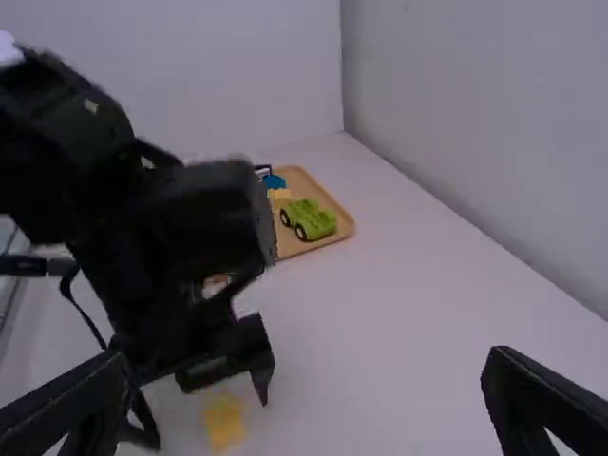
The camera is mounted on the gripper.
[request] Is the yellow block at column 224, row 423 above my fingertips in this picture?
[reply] no
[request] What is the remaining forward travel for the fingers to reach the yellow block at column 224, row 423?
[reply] 17.3 centimetres
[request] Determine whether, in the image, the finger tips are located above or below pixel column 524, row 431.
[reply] above
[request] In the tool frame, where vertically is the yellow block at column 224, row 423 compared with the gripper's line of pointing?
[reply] down: 25.3 centimetres
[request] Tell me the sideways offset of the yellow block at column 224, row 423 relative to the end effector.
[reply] left: 8.0 centimetres
